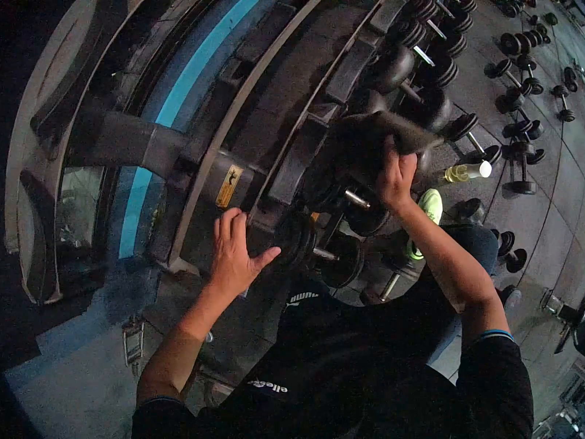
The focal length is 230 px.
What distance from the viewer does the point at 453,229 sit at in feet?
2.525

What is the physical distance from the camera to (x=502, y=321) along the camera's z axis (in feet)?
0.674

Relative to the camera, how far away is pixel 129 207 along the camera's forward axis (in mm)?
853

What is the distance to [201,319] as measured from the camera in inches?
13.20

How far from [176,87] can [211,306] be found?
888 mm

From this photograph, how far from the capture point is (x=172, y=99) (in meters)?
0.772

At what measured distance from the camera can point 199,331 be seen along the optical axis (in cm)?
32.7

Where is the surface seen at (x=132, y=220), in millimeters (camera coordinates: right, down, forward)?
(-797, 2, 914)

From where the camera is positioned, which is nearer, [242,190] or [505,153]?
[242,190]

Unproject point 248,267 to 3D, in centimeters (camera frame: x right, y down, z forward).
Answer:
(-7.4, 7.9, 36.6)

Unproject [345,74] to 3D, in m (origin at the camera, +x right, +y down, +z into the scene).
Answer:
(0.091, -0.267, 0.345)

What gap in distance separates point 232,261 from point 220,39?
1016mm

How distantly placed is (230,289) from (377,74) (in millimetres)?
628

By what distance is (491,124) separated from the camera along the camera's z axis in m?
0.723

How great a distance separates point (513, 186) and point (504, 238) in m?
0.326

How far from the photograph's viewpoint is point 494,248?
0.691m

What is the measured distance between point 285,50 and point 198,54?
510mm

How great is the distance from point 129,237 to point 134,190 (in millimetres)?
270

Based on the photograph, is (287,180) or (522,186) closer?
(287,180)

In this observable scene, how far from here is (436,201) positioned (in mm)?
762
